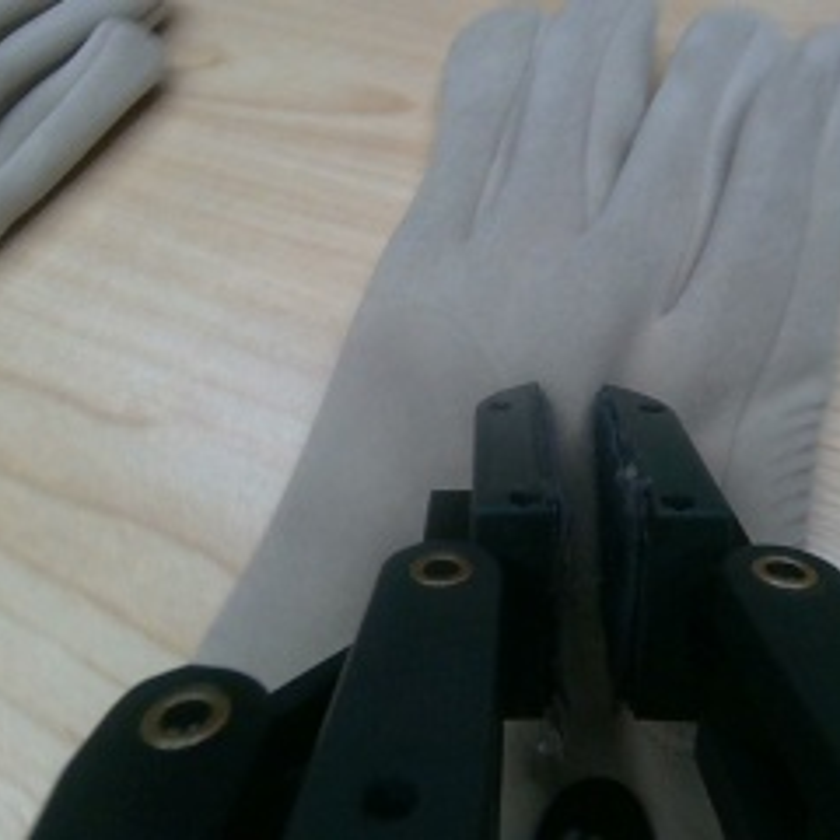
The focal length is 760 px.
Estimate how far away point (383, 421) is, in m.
0.109
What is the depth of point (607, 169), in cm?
15.0
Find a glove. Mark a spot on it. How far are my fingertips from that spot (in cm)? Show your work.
Where the fingertips would meet: at (551, 477), depth: about 11.2 cm
Glove: at (621, 250), depth: about 13.1 cm
Forward = object depth - fingertip depth = 13.1 - 11.2 = 1.9 cm
Right of the fingertips: about 1.3 cm
Down from the fingertips: about -3.8 cm
Distance = sqrt(forward^2 + right^2 + down^2) = sqrt(1.9^2 + 1.3^2 + (-3.8)^2) = 4.4 cm
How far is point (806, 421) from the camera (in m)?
0.109
